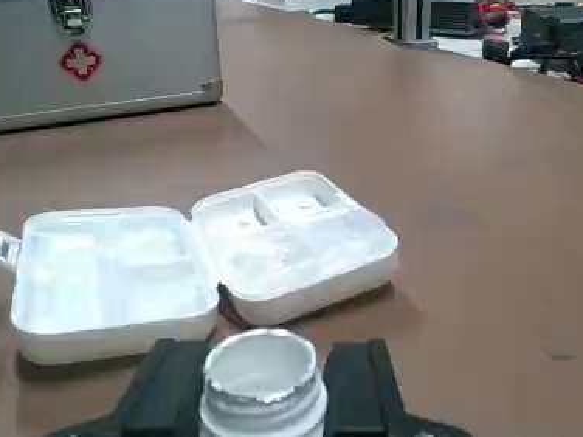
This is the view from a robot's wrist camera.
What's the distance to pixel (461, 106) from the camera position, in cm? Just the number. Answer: 53
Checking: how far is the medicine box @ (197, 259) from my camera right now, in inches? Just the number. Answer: 11
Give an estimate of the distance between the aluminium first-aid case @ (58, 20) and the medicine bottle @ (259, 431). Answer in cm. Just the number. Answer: 46
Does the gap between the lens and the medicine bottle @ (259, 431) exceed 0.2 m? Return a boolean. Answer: False
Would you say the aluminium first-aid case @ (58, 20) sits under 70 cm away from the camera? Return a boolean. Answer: True
